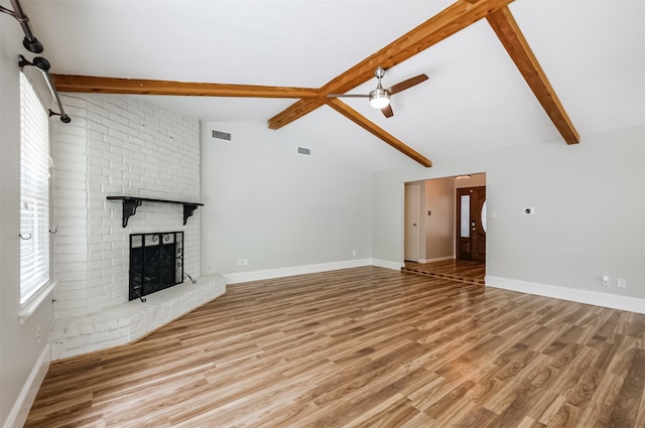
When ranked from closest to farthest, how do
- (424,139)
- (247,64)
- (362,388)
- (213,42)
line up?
(362,388), (213,42), (247,64), (424,139)

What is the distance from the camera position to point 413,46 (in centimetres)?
302

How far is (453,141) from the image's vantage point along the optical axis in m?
5.31

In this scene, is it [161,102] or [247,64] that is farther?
[161,102]

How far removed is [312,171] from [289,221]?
4.14 feet

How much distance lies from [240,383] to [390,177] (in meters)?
5.93

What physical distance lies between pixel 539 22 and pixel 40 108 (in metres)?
4.49

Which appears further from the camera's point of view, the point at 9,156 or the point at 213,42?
the point at 213,42

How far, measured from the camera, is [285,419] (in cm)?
180

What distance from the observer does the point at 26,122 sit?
203 cm

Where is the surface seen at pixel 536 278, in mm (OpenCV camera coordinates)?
(3568, 1075, 4824)

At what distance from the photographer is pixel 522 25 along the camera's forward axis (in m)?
2.80

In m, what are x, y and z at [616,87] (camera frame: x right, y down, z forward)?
(3.45, -1.49, 3.40)

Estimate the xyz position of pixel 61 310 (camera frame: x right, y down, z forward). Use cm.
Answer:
(-250, 93, 278)

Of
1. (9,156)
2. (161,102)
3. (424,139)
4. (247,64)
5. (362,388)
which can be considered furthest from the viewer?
(424,139)

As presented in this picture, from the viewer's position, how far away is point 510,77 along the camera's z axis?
139 inches

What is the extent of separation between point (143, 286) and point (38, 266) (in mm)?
1294

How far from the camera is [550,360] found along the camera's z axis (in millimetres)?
2561

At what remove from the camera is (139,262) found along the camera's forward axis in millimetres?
3545

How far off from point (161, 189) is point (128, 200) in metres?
0.76

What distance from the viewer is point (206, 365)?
246cm

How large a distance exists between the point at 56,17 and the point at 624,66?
5.22m

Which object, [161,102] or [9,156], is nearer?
[9,156]
